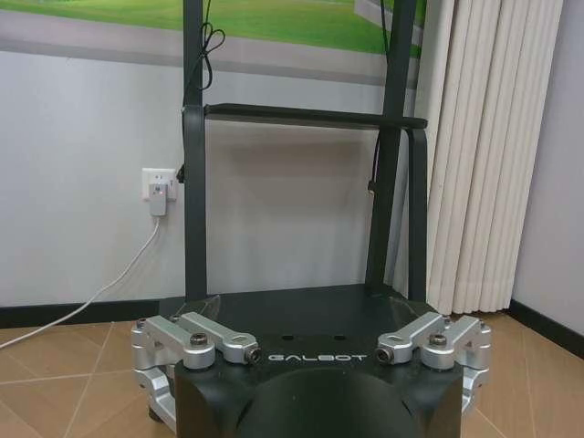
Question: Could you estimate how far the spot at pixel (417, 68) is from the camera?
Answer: The spot at pixel (417, 68) sits about 103.2 centimeters away.

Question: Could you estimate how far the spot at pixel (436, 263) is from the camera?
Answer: The spot at pixel (436, 263) sits about 103.4 centimeters away.

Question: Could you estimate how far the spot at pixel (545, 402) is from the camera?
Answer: The spot at pixel (545, 402) sits about 78.5 centimeters away.

